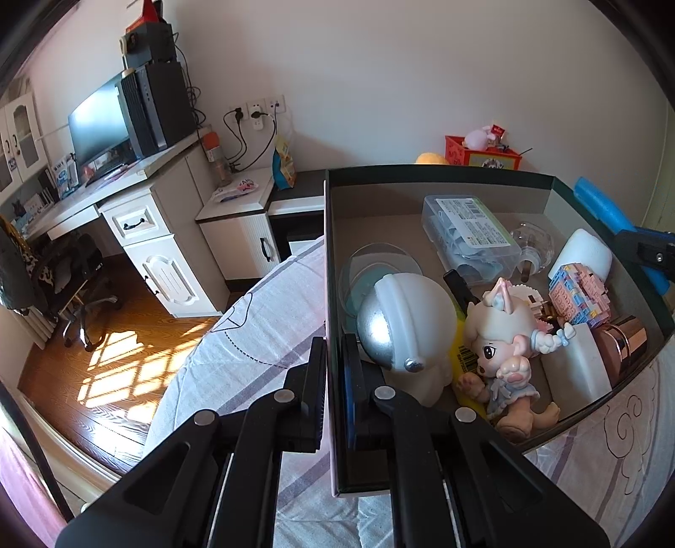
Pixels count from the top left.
So how far away from us is point x=433, y=459 in this picture?
Options: 2 centimetres | 3 centimetres | 1 centimetre | 5 centimetres
Answer: 5 centimetres
checking depth order, point x=331, y=153 or the lamb doll at pixel x=502, y=337 nearer the camera?
Options: point x=331, y=153 | the lamb doll at pixel x=502, y=337
Answer: the lamb doll at pixel x=502, y=337
The lamb doll at pixel x=502, y=337 to point x=380, y=360, how far?
Options: 8 centimetres | 4 centimetres | 3 centimetres | 6 centimetres
Answer: 6 centimetres
